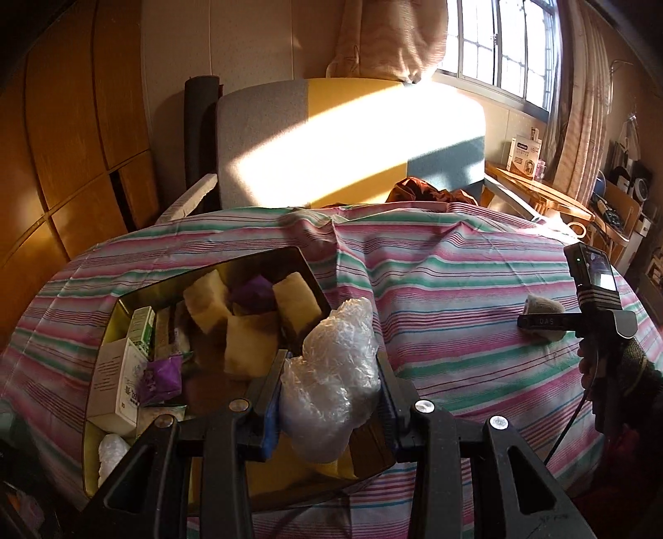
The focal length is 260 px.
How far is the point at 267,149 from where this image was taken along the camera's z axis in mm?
852

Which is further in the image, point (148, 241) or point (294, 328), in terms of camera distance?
point (148, 241)

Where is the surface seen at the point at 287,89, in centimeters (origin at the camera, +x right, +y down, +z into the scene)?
(-16.0, -76.6, 73.8)

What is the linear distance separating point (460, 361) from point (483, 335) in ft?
0.200

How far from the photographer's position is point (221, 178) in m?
0.900

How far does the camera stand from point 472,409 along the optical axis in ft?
0.673

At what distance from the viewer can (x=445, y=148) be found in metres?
0.833

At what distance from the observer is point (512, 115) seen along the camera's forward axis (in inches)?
35.81

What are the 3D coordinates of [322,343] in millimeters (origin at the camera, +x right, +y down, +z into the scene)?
(-3, 22, 106)

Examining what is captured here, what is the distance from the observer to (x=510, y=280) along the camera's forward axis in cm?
36.6

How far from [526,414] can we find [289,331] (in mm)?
277

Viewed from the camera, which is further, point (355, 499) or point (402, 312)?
point (402, 312)

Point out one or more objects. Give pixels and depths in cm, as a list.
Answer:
- box (264, 265): 32.6 cm

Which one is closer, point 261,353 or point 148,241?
point 261,353

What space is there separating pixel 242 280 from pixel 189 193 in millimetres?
633

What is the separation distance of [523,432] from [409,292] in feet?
0.750

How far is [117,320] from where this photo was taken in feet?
0.827

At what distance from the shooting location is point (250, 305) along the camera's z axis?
28.7 centimetres
